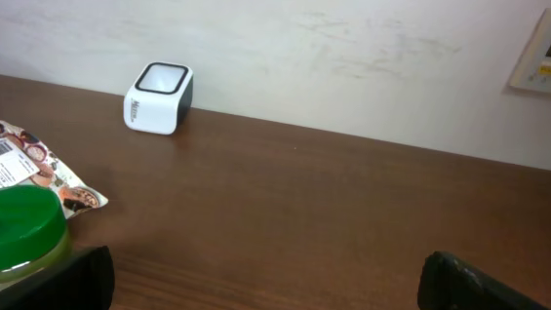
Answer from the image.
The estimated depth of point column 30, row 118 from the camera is 20.1 inches.
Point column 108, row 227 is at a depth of 12.9 inches.
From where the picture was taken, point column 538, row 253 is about 15.5 inches away.
